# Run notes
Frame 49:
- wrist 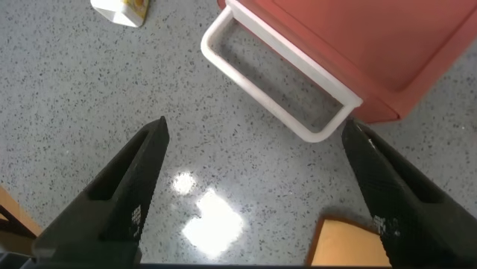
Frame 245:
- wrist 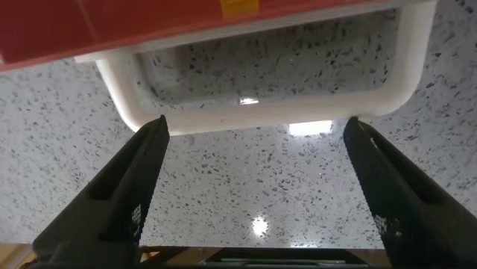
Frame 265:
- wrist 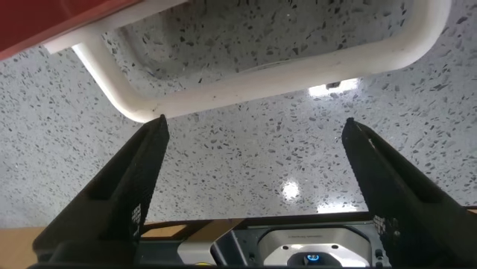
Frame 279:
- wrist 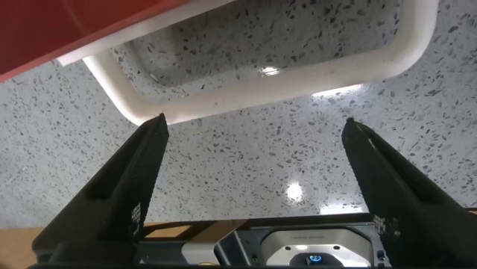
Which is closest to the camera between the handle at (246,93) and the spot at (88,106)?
The handle at (246,93)
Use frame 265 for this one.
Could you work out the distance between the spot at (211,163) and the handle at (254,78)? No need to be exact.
10 centimetres
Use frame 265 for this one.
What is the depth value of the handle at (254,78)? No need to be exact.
11 centimetres
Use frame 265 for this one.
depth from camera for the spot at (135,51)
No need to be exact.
15 centimetres
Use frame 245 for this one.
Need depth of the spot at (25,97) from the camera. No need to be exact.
18 centimetres
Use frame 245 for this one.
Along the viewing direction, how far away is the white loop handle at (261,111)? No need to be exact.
12 centimetres
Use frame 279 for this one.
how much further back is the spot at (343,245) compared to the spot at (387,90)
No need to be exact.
15 centimetres
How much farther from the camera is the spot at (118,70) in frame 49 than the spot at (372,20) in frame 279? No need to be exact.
16 centimetres
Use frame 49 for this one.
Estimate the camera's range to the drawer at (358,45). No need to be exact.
18 centimetres
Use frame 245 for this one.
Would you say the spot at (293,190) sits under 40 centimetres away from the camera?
Yes
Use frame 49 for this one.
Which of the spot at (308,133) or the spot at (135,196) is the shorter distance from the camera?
The spot at (135,196)
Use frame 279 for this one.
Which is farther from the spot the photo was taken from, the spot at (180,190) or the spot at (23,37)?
The spot at (180,190)
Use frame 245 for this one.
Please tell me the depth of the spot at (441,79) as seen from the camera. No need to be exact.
14 centimetres
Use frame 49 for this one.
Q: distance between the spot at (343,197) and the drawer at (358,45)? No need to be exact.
15 centimetres
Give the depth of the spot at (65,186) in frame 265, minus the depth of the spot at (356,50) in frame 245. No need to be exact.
12 centimetres
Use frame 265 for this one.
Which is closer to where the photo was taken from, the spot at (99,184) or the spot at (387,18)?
The spot at (99,184)
